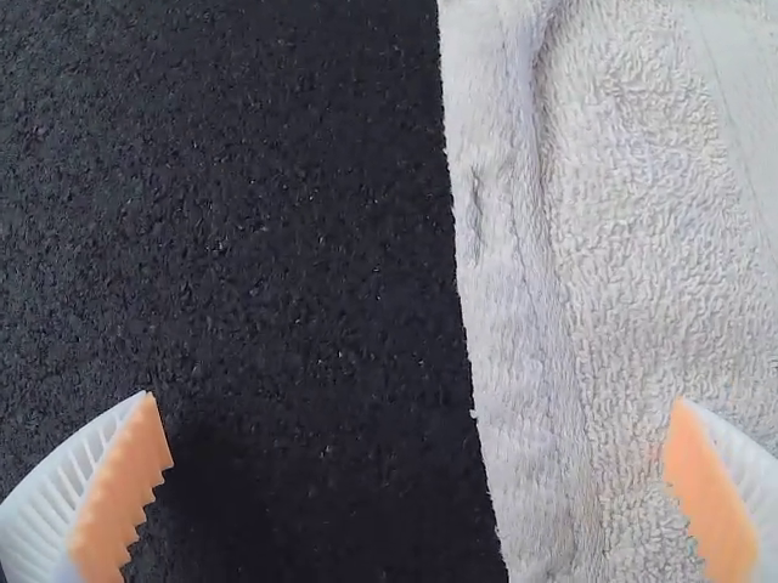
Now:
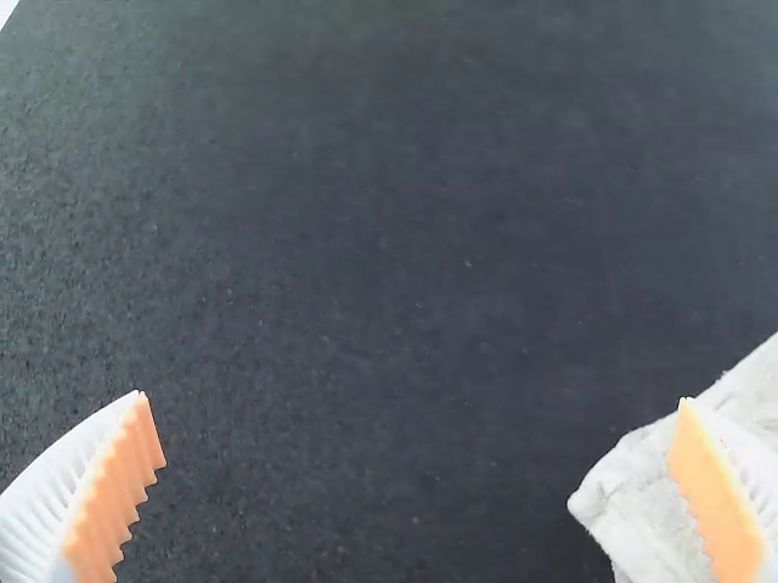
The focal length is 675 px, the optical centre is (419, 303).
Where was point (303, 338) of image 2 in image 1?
[302, 359]
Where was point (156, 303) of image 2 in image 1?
[11, 274]
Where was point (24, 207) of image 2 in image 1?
out of view
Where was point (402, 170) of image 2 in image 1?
out of view
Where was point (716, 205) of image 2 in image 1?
out of view
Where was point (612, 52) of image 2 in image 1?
out of view
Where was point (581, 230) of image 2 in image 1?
out of view
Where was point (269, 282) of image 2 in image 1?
[224, 210]
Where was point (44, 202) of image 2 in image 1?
out of view
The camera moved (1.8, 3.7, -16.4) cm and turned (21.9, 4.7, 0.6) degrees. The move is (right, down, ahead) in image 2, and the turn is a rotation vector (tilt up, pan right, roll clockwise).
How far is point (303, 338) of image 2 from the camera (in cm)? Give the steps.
Same point in image 1: (302, 359)
Lens distortion: small
With the camera's turn undone = (302, 359) rotated by (-21.9, -4.7, -0.6) degrees = (228, 648)
Parallax in y = 648 - 338 = 310 px
Pixels from centre = 648 - 303 = 345 px
Depth = (focal length · move down - pixels from centre · move ahead) / parallax = (675 · 3.7 - 345 · (-16.4)) / 310 = (2497.5 - (-5658)) / 310 = 8155.5 / 310 = 26.3 cm
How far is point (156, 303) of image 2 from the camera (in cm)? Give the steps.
Same point in image 1: (11, 274)
Lens distortion: too large to triangulate
Estimated depth ≈ 26.5 cm
